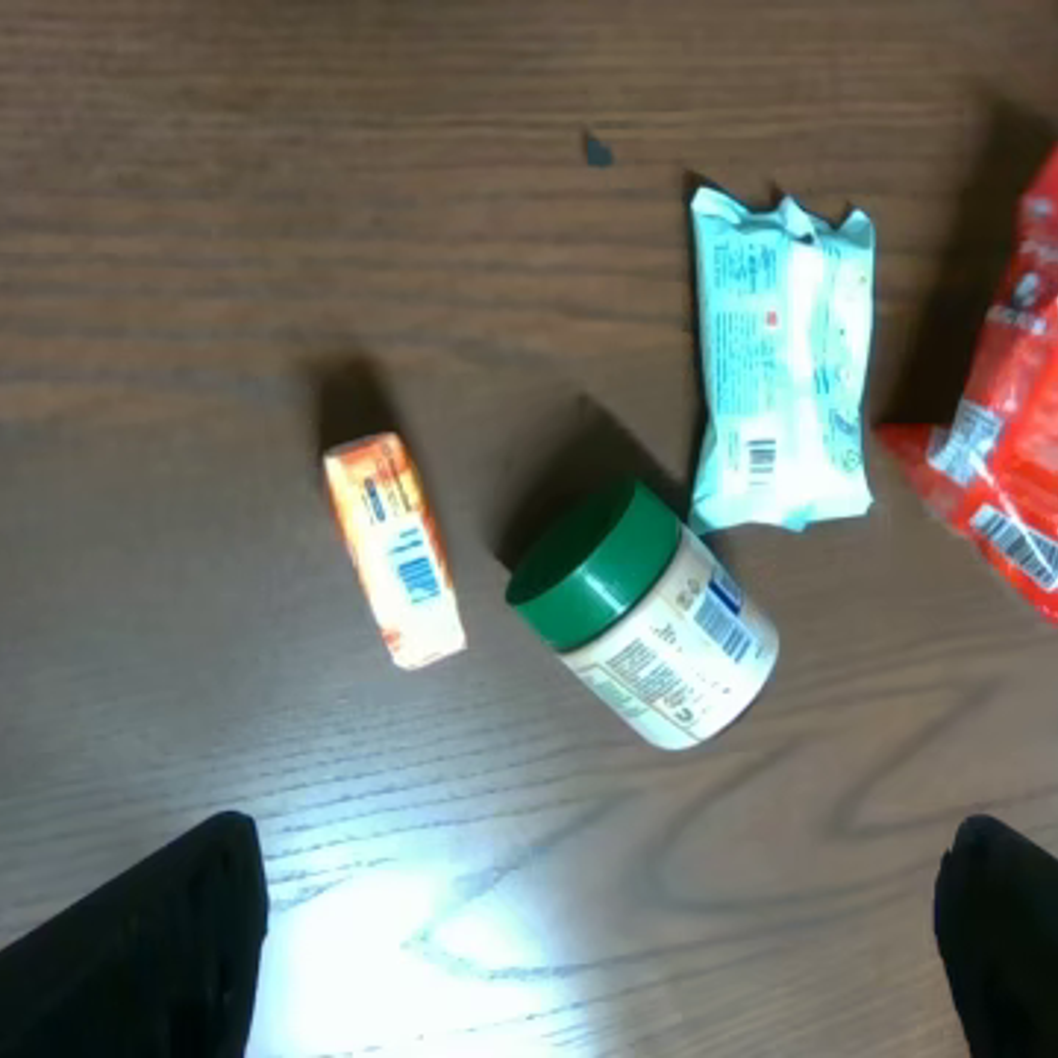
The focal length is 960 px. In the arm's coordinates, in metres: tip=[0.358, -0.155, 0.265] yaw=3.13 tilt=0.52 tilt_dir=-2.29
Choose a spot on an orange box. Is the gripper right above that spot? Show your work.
Orange box: pixel (395, 545)
Spot straight below the gripper: (331, 573)
Gap right in the image ≈ 0.015 m
Gap up in the image ≈ 0.014 m
Image right, in the arm's axes = (cos(yaw), sin(yaw)) = (cos(3.13), sin(3.13)) = (-1.000, 0.012)
Image up, in the arm's axes = (-sin(yaw), cos(yaw)) = (-0.012, -1.000)
Move = gap right * image right + gap up * image up = 0.015 * (-1.000, 0.012) + 0.014 * (-0.012, -1.000) = (-0.015, -0.014) m
Target = tip + move = (0.358, -0.155) + (-0.015, -0.014) = (0.343, -0.169) m
Length of the move = sqrt((-0.015)^2 + (-0.014)^2) = 0.021 m
Lined up (within 0.02 m)? 0.021 >= 0.02, so no
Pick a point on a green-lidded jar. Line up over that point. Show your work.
Green-lidded jar: pixel (624, 592)
Spot straight below the gripper: (331, 573)
Gap right in the image ≈ 0.088 m
Gap up in the image ≈ -0.002 m
Image right, in the arm's axes = (cos(yaw), sin(yaw)) = (cos(3.13), sin(3.13)) = (-1.000, 0.012)
Image up, in the arm's axes = (-sin(yaw), cos(yaw)) = (-0.012, -1.000)
Move = gap right * image right + gap up * image up = 0.088 * (-1.000, 0.012) + (-0.002) * (-0.012, -1.000) = (-0.088, 0.003) m
Target = tip + move = (0.358, -0.155) + (-0.088, 0.003) = (0.270, -0.152) m
Length of the move = sqrt((-0.088)^2 + 0.003^2) = 0.088 m
Already lined up (within 0.02 m)? 0.088 >= 0.02, so no
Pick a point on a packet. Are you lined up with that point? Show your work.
Packet: pixel (786, 265)
Spot straight below the gripper: (331, 573)
Gap right in the image ≈ 0.171 m
Gap up in the image ≈ 0.119 m
Image right, in the arm's axes = (cos(yaw), sin(yaw)) = (cos(3.13), sin(3.13)) = (-1.000, 0.012)
Image up, in the arm's axes = (-sin(yaw), cos(yaw)) = (-0.012, -1.000)
Move = gap right * image right + gap up * image up = 0.171 * (-1.000, 0.012) + 0.119 * (-0.012, -1.000) = (-0.172, -0.117) m
Target = tip + move = (0.358, -0.155) + (-0.172, -0.117) = (0.186, -0.272) m
Length of the move = sqrt((-0.172)^2 + (-0.117)^2) = 0.208 m
Lined up (within 0.02 m)? 0.208 >= 0.02, so no
